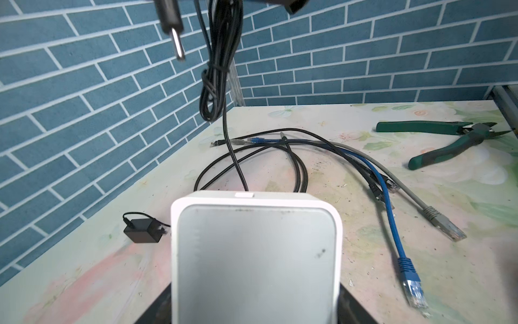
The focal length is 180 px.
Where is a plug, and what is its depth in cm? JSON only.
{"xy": [144, 230], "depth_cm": 29.8}
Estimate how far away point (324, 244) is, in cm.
7.3
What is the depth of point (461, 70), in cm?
41.8
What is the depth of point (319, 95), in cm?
62.5
